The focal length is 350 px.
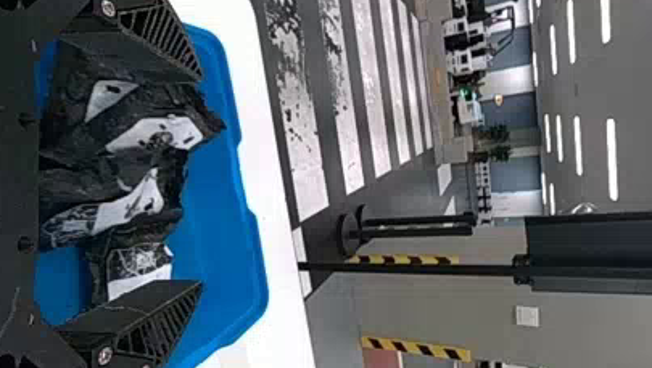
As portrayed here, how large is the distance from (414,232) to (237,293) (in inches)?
84.19

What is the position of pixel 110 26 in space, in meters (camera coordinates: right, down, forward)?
(-0.086, -0.063, 0.139)

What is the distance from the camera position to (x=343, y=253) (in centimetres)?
256.6

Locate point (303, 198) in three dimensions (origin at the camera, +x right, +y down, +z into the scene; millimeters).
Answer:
(-137, 88, 2138)

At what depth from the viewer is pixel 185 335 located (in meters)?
0.347

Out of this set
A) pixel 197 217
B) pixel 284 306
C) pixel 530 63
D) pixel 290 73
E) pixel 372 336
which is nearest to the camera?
pixel 197 217

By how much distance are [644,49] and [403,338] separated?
4.310 meters

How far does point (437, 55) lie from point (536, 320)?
5.889 m

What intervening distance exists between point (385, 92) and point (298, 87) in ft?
6.279

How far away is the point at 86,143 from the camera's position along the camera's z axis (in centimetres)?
27.7

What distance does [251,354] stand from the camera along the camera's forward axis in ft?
1.607

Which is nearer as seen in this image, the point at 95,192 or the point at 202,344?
the point at 95,192

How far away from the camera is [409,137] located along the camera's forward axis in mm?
4762

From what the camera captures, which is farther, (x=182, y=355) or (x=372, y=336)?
(x=372, y=336)

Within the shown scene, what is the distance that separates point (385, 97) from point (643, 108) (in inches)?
123.16

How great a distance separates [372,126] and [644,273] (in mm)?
2439

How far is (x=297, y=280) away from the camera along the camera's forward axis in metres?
0.609

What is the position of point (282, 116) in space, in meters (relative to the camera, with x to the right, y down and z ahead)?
(-0.247, -0.387, 1.992)

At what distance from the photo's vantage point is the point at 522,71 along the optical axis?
11372 mm

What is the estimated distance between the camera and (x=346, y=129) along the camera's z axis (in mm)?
2817

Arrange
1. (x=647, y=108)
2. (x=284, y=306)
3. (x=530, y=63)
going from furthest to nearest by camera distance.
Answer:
(x=530, y=63), (x=647, y=108), (x=284, y=306)

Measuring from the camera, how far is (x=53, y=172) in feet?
0.790

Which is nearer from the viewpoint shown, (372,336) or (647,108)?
(372,336)
